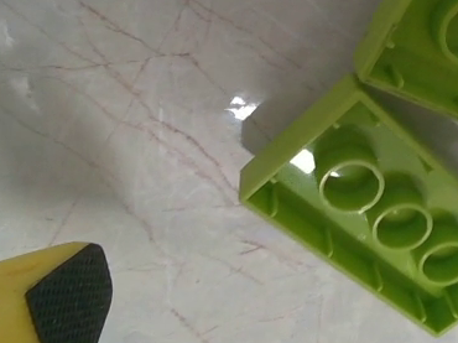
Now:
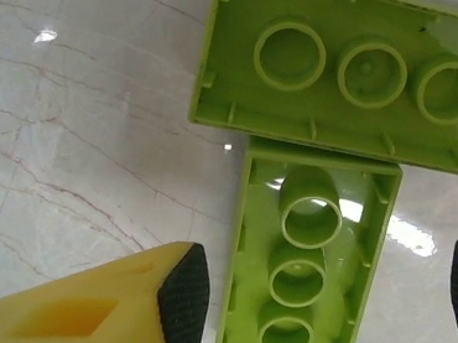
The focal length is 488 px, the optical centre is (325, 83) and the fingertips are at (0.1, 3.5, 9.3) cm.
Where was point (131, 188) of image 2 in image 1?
[249, 138]
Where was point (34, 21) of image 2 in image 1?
out of view
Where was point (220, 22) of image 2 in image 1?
out of view
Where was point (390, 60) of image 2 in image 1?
out of view
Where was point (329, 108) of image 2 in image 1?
out of view
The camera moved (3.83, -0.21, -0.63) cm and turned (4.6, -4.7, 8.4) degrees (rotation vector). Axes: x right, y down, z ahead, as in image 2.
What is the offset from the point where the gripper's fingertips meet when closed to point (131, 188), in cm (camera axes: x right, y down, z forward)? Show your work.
Same point in image 1: (249, 138)
Lens distortion: small
Without the rotation = (249, 138) rotated by (-4.6, 4.7, -8.4) degrees = (300, 185)
Disparity in x = 300 - 131 = 169 px
Pixels from centre = 300 - 325 = -25 px
Depth = (focal length * move right - pixels from centre * move ahead) / disparity = (488 * 3.83 - (-25) * (-0.63)) / 169 = (1869.04 - 15.75) / 169 = 1853.29 / 169 = 11.0 cm
Right of the camera = (x - centre x) * depth / focal length = (131 - 325) * 11.0 / 488 = -4.4 cm
Down from the camera = (y - centre y) * depth / focal length = (188 - 83) * 11.0 / 488 = 2.4 cm
Offset = (right, down, depth) - fingertips = (-4.4, 2.4, 11.0) - (0.1, 3.5, 9.3) = (-4.5, -1.1, 1.7) cm
Would the fingertips close on that exact spot? no
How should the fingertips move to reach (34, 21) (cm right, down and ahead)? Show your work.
Same point in image 1: out of view, so can't triangulate
Depth by eye ≈ 9.4 cm
Right of the camera = (x - centre x) * depth / focal length = (34 - 325) * 9.4 / 488 = -5.6 cm
Down from the camera = (y - centre y) * depth / focal length = (21 - 83) * 9.4 / 488 = -1.2 cm
Offset = (right, down, depth) - fingertips = (-5.6, -1.2, 9.4) - (0.1, 3.5, 9.3) = (-5.7, -4.7, 0.1) cm
Would the fingertips close on that exact spot? no
